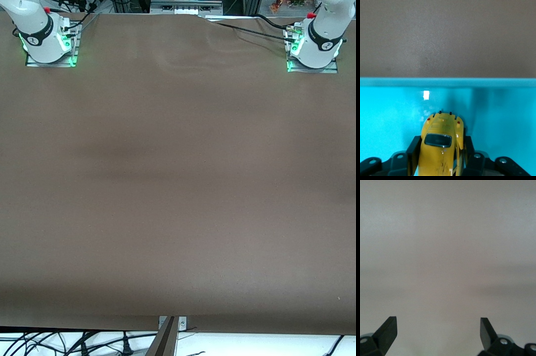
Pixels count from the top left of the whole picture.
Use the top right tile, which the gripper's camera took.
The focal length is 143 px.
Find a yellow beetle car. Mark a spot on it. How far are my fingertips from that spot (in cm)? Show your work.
Where the fingertips would meet: pixel (442, 143), depth ~ 16.4 cm
Yellow beetle car: pixel (441, 144), depth ~ 12.6 cm
Forward = object depth - fingertip depth = 12.6 - 16.4 = -3.8 cm
Right of the fingertips ~ 0.1 cm
Down from the fingertips ~ -1.4 cm
Straight-line distance = sqrt(forward**2 + right**2 + down**2) = sqrt((-3.8)**2 + 0.1**2 + (-1.4)**2) = 4.1 cm
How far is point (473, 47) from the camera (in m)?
0.164
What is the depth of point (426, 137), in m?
0.130
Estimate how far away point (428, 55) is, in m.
0.165
